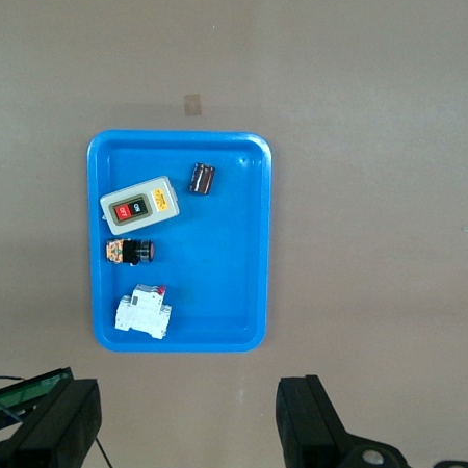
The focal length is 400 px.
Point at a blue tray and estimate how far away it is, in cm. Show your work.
Position in the image: (209, 262)
Endpoints: (176, 351), (179, 131)
Span in the image = sqrt((179 - 176)^2 + (351 - 131)^2) = 220 px
Real span ≈ 32.8 cm
Distance = focal length * real span / span in the image = 400 * 32.8 / 220 = 59.6 cm
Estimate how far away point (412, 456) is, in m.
0.708
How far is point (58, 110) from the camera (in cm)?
58.4
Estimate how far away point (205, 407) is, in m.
0.675
